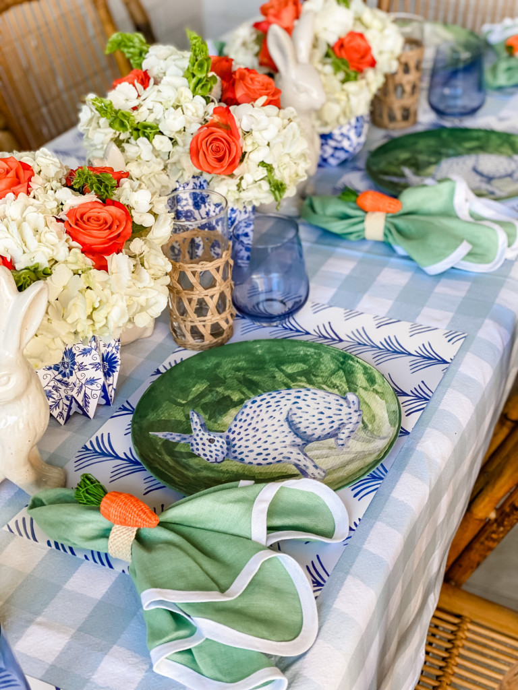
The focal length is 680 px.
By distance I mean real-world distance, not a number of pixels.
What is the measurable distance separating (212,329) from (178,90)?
13.2 inches

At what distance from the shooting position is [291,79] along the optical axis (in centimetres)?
113

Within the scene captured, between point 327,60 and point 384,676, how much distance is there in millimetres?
1026

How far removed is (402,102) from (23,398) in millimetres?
1145

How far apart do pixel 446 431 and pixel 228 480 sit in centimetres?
27

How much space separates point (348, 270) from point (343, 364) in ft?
0.91

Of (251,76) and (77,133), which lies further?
(77,133)

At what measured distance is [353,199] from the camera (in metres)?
1.18

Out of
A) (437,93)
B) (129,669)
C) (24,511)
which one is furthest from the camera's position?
(437,93)

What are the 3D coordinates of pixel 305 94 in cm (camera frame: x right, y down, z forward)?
(8, -42, 114)

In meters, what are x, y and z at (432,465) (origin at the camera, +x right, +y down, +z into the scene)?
(0.20, 0.14, 0.77)

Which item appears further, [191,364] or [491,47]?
[491,47]

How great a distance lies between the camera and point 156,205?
81 centimetres

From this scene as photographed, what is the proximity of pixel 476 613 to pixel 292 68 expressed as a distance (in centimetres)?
91

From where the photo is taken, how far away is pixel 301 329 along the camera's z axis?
988 millimetres

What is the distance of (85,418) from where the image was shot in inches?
34.2

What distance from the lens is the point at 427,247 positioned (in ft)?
3.51

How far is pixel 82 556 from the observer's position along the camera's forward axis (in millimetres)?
701

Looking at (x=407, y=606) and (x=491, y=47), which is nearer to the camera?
(x=407, y=606)

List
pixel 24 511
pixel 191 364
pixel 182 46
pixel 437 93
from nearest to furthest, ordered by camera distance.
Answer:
pixel 24 511 < pixel 191 364 < pixel 437 93 < pixel 182 46

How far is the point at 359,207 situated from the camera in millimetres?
1158

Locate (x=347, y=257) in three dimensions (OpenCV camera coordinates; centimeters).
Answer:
(15, -15, 115)

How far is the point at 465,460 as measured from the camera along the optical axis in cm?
88
